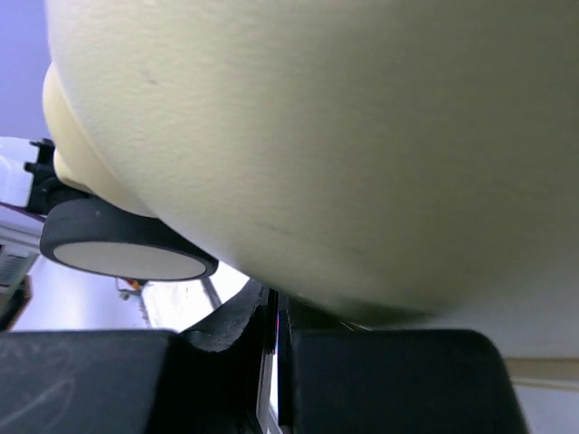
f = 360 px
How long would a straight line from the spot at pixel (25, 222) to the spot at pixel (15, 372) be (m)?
0.776

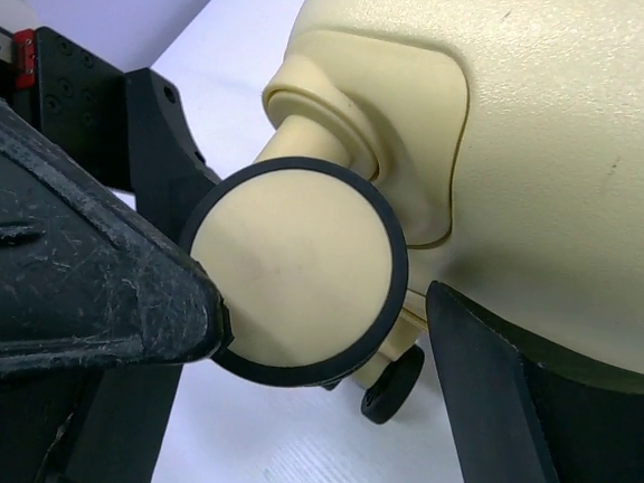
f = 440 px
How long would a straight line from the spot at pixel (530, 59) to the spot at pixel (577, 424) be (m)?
0.075

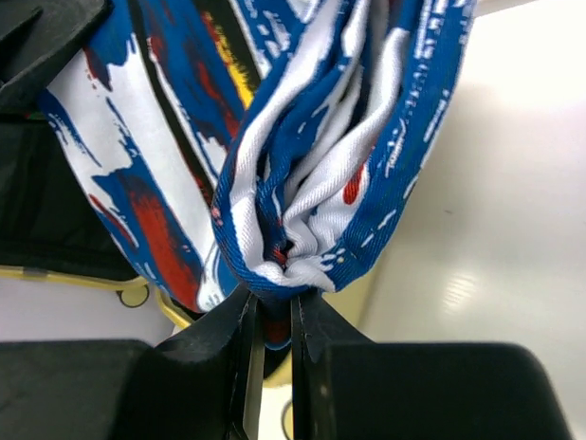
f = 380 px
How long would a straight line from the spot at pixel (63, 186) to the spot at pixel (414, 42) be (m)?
0.605

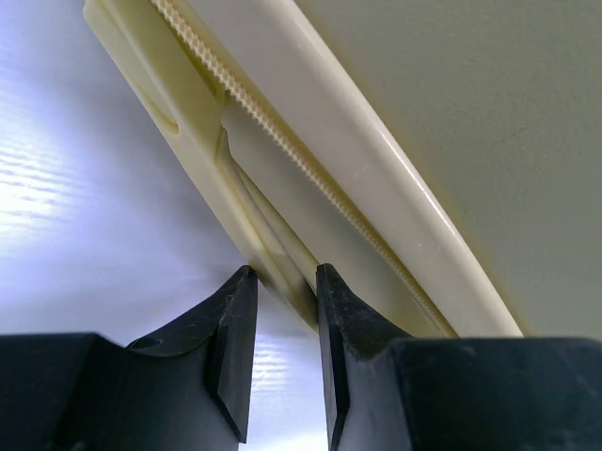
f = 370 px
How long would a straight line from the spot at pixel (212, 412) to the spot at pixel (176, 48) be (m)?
0.104

